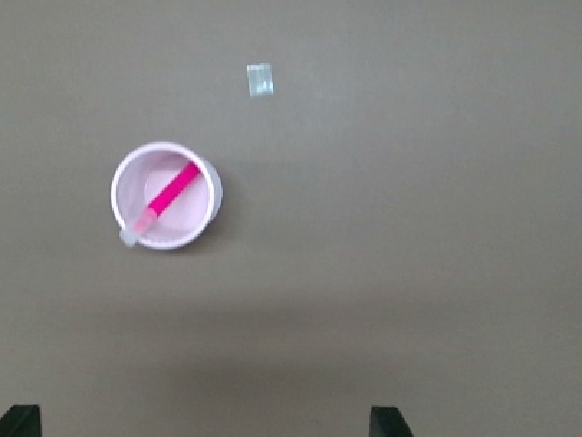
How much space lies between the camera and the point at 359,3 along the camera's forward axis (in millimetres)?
541

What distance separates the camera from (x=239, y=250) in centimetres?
56.2

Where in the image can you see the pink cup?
(196, 224)

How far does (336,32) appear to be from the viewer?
1.783 feet

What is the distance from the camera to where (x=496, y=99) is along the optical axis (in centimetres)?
55.5

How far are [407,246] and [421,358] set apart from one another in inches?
4.56

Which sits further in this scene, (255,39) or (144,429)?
(144,429)

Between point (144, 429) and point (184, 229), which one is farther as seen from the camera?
point (144, 429)

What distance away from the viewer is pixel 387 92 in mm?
551

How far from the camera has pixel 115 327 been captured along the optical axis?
565 mm

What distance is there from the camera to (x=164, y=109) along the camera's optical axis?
1.788 feet

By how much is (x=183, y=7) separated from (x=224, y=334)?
1.081 feet

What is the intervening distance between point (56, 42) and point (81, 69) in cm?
3.7

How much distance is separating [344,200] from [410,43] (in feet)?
0.54

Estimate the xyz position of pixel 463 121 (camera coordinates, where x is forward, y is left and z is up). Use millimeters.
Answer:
(556, -167, 95)

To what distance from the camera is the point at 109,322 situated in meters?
0.56

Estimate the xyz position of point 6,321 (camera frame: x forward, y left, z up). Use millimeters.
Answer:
(561, 299, -108)
